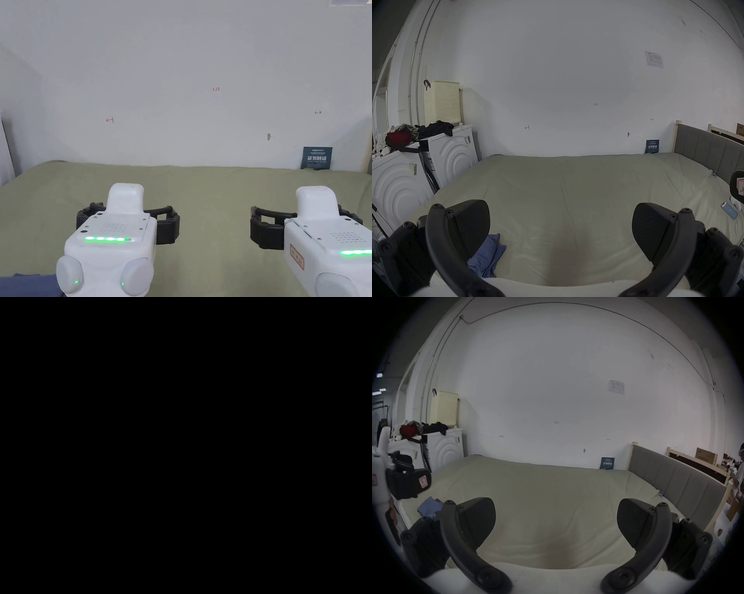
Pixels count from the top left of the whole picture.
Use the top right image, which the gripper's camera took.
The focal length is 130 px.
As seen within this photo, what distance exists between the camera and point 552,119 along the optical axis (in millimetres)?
1158

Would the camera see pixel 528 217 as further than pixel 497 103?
No

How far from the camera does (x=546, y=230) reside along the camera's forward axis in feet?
1.417

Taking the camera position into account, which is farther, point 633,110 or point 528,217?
point 633,110

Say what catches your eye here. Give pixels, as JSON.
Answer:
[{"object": "blue shirt", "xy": [487, 257]}]

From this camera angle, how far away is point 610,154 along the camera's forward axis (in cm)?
118.3

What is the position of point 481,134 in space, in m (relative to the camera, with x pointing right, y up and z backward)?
(-0.849, 0.150, -1.280)

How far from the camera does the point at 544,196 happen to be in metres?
0.639

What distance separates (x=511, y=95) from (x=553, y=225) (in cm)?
112.8

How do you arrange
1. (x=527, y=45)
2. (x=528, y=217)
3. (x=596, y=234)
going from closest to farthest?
(x=596, y=234), (x=528, y=217), (x=527, y=45)

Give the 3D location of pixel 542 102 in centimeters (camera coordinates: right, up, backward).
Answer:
(-14.2, 42.2, -111.8)

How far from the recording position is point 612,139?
1.156m

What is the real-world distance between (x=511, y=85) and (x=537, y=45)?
0.466 metres

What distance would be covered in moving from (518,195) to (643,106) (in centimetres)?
128.2

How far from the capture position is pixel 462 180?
2.463ft

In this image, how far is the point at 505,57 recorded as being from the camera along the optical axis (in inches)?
39.51

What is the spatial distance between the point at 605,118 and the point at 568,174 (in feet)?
2.092

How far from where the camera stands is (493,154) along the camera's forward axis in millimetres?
1336
